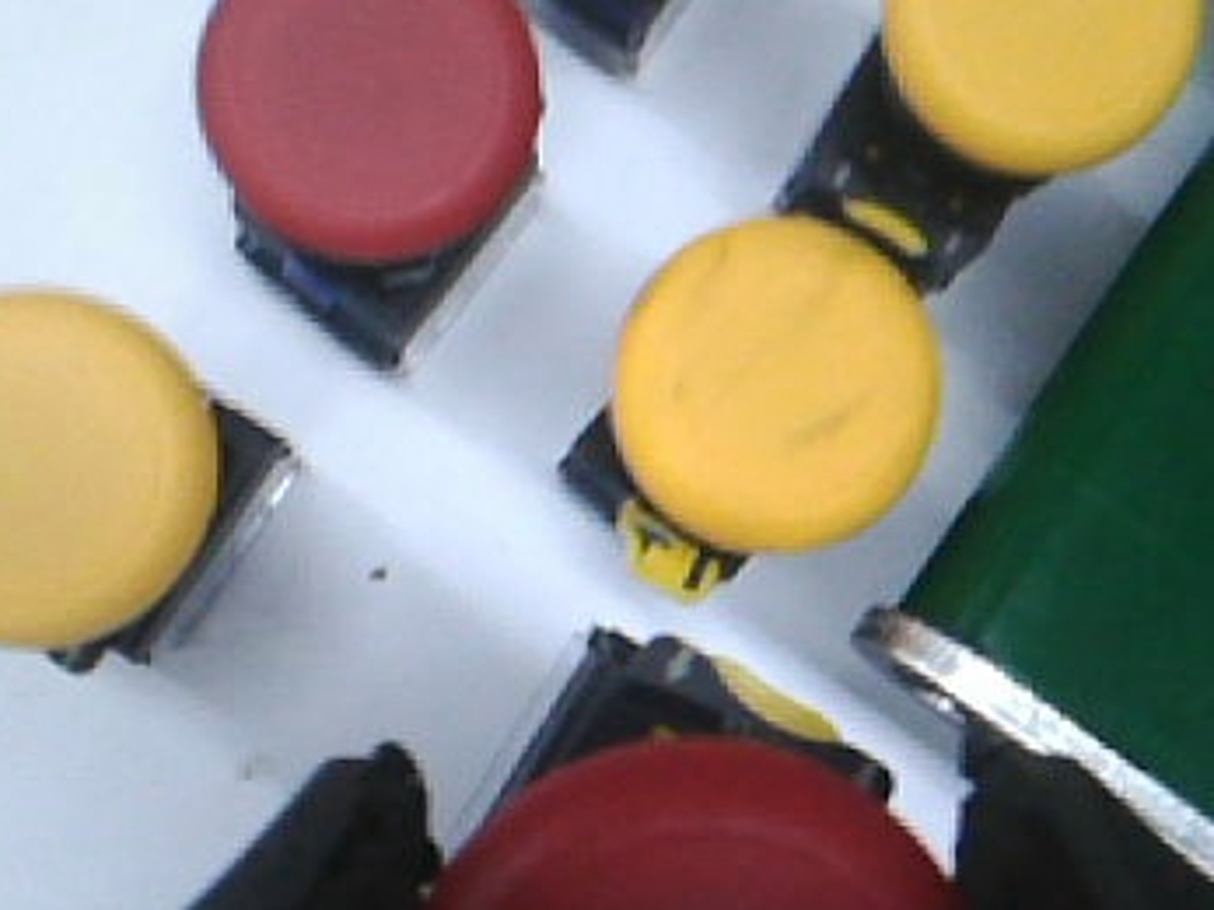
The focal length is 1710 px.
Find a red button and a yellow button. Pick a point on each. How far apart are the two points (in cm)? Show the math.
Red button: at (369, 57), depth ~ 19.3 cm
Yellow button: at (33, 435), depth ~ 18.5 cm
Gap across the image ~ 5.5 cm
Depth gap = 19.3 - 18.5 = 0.8 cm
Straight-line distance = sqrt(gap across the image**2 + depth gap**2) = sqrt(5.5**2 + 0.8**2) = 5.6 cm
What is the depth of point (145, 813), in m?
0.256
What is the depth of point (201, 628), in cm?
25.9
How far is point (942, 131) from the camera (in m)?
0.203
